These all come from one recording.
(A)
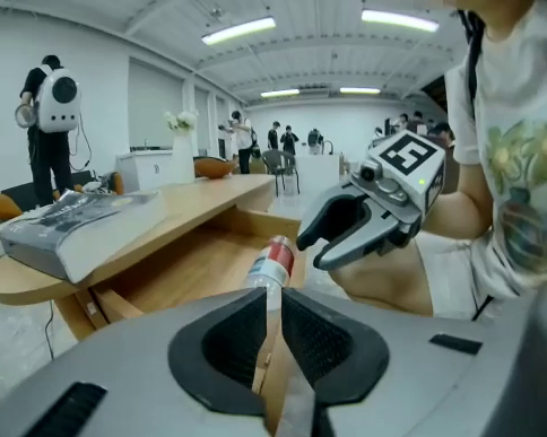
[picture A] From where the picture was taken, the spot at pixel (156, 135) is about two hundred fifty-nine centimetres away.
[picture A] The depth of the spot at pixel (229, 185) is fifty-seven centimetres.
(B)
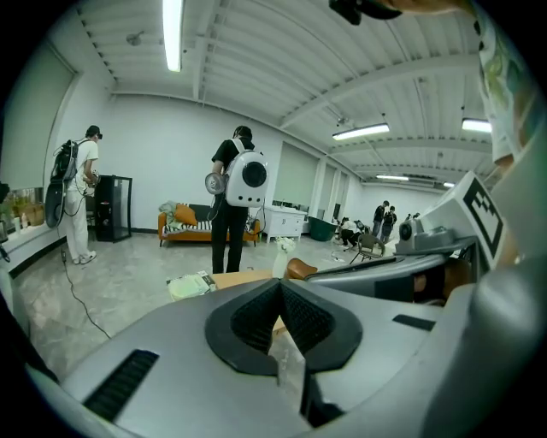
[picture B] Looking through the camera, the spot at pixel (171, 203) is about one hundred eighty-one centimetres away.
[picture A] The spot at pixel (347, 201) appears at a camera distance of eighteen centimetres.
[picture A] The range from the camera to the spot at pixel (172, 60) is two hundred thirty-two centimetres.
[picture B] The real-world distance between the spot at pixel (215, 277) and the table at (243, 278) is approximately nineteen centimetres.
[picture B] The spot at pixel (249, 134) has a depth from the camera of one hundred nine centimetres.
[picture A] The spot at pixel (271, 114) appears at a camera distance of five hundred thirty-four centimetres.
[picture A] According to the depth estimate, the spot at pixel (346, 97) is four hundred fifty-nine centimetres from the camera.
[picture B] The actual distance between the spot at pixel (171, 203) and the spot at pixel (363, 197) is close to six hundred sixty-one centimetres.
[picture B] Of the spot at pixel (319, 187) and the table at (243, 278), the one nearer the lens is the table at (243, 278).
